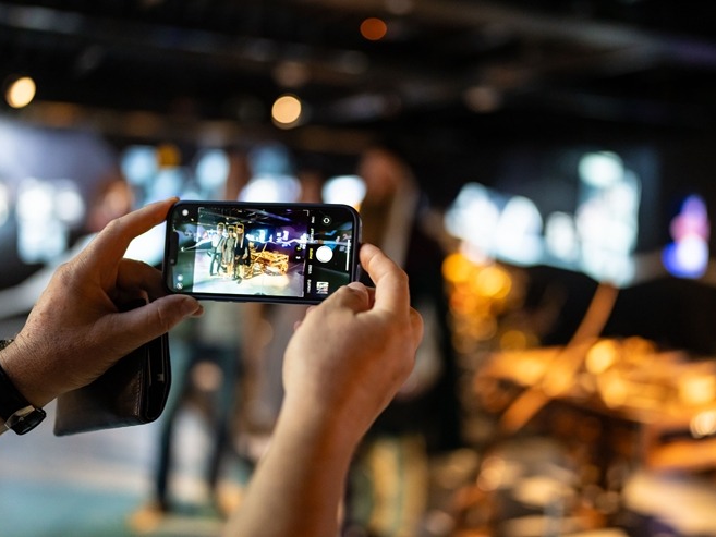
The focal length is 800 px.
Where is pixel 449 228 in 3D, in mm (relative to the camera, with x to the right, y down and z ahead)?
(876, -386, 7697)

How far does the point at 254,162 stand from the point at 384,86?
166cm

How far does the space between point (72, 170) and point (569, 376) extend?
3.59 metres

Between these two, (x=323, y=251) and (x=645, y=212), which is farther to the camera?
(x=645, y=212)

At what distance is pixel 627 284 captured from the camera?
6109 mm

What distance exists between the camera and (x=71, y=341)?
797mm

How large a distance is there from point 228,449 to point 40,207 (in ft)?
8.55

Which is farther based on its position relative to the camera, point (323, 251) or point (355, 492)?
point (355, 492)

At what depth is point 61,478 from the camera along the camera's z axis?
132 inches

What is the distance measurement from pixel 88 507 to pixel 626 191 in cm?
452

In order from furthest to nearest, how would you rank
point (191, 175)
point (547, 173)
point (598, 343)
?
point (547, 173) > point (191, 175) > point (598, 343)

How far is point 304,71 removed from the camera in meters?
4.41

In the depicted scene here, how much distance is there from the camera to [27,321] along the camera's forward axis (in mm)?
822

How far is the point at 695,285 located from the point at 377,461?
341 cm

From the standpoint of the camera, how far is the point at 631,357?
431cm

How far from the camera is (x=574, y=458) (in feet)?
11.8

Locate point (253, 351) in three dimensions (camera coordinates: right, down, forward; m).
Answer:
(-0.47, 0.37, 3.63)

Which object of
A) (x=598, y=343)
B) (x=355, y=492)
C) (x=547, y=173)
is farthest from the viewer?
(x=547, y=173)

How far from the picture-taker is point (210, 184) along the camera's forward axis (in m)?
5.71

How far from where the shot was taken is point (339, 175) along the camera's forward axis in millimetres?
6868

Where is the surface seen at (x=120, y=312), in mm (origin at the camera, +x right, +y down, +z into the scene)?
(-242, 44, 821)

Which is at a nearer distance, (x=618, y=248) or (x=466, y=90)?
(x=466, y=90)

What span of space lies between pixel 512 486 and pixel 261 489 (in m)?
3.89
